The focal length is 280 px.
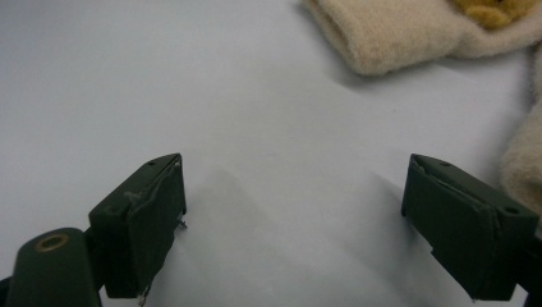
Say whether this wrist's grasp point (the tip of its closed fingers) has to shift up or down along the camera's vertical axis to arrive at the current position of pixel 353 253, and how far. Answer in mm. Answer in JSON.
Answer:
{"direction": "down", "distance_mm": 26}

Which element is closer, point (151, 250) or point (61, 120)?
point (151, 250)

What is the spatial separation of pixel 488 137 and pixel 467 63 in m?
0.043

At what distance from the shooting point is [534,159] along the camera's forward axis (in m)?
0.092

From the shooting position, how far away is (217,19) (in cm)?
15.4

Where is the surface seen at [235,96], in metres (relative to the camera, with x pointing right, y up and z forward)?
(-0.016, 0.026, 0.127)

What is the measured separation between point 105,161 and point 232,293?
0.073 m

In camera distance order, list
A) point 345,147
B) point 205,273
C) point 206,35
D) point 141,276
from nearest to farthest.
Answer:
point 141,276, point 205,273, point 345,147, point 206,35

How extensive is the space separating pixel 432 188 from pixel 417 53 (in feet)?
0.245

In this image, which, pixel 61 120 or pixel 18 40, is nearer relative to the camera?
pixel 61 120

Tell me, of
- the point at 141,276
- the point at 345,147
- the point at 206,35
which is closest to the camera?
the point at 141,276

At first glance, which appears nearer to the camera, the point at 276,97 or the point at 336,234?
the point at 336,234

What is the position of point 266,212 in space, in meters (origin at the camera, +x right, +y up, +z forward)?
(-0.001, -0.021, 0.102)

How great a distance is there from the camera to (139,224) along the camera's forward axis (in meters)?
0.063

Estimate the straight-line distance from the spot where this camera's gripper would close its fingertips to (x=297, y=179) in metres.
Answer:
0.005

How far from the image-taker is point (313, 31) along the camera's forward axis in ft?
0.486

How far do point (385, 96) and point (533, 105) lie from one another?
65 millimetres

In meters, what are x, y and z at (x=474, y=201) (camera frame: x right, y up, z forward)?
(0.046, -0.011, 0.062)

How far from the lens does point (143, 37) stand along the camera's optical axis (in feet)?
0.486

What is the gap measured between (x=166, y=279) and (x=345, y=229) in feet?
0.208

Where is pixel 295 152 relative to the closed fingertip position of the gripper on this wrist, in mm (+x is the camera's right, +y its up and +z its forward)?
(2, 9, 1)

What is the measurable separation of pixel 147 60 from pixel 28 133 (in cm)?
6.1

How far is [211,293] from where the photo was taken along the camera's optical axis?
90mm

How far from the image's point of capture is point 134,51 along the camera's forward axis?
5.63 inches

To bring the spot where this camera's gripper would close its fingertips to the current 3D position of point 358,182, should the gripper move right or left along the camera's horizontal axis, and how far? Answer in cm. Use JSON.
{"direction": "right", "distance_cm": 2.5}

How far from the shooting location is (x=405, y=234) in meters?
0.098

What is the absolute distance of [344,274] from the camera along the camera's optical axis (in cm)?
9.2
